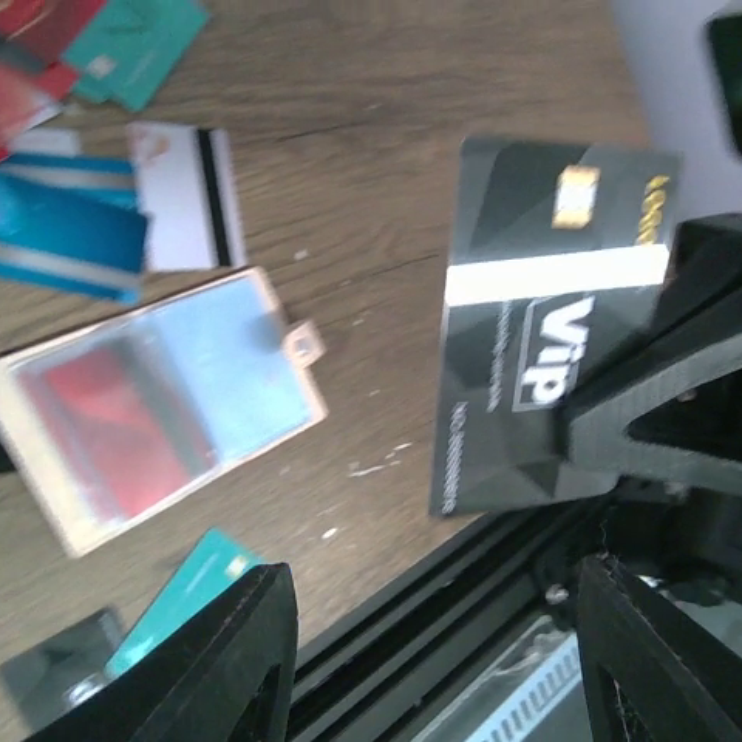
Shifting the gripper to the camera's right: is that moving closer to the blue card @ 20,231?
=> no
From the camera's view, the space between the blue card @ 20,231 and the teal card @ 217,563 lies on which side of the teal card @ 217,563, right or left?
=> left
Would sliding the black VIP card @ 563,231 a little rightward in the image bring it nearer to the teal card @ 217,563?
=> no
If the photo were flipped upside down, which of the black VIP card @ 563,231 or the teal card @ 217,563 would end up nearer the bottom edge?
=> the black VIP card
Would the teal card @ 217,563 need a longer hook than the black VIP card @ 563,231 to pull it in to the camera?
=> yes
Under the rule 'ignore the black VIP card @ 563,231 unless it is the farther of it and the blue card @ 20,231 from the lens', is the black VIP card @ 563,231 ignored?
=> yes
